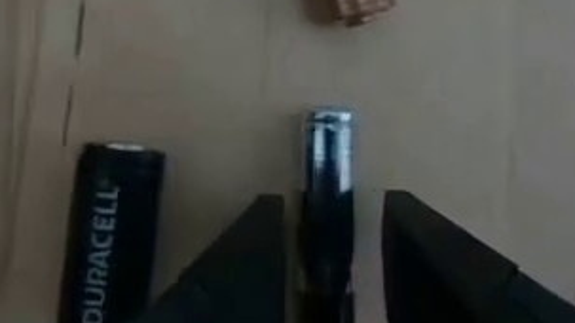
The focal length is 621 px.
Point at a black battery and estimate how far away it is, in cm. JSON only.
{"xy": [113, 264], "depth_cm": 9.4}
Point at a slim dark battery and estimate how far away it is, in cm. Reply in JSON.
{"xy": [329, 173], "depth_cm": 10.5}
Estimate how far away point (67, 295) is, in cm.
9.4
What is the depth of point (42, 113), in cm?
10.3
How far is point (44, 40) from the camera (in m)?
0.10
